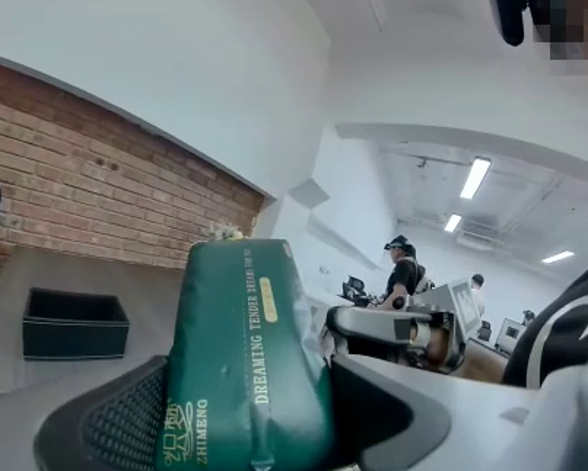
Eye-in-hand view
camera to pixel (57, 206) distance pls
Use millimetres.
591 mm
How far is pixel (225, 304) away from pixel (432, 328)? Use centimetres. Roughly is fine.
21 cm
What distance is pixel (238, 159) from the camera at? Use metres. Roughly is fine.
1.23 m
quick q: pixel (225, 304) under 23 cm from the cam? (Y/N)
Y
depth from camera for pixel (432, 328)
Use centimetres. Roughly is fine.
20 cm
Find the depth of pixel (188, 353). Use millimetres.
74 mm
